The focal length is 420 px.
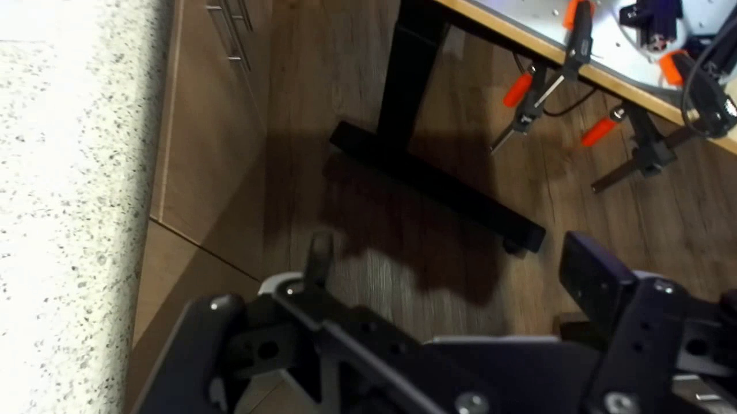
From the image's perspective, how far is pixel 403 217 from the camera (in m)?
1.299

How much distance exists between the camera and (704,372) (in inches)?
4.53

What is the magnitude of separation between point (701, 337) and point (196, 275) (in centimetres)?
56.4

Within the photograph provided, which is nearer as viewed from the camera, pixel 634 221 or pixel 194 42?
pixel 194 42

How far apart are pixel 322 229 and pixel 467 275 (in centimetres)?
45.8

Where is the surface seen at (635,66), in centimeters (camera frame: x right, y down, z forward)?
(29.8, -15.9, 47.7)

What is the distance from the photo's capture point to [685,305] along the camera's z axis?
0.110 metres

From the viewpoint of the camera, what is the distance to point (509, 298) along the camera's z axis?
4.146 feet

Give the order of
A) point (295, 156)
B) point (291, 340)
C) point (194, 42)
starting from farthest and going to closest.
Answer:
point (295, 156)
point (194, 42)
point (291, 340)

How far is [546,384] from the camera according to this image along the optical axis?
8.4 centimetres

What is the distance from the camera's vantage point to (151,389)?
8.1cm

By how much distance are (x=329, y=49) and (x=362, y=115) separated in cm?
27.4

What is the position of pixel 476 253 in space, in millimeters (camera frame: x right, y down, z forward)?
(320, 138, 1287)

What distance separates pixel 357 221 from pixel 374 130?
1.013 feet

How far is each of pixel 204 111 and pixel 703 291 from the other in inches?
59.55

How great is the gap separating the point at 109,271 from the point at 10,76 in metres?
0.194

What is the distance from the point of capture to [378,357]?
8.3 cm

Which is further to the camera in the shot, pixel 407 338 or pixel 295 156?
pixel 295 156

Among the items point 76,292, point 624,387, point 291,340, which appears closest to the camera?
point 624,387

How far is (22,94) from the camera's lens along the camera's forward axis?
1.175 ft

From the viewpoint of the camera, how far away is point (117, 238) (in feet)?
1.110

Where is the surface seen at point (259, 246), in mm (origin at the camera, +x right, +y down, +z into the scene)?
(-303, 106, 1150)

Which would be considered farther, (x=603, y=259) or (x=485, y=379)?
(x=603, y=259)
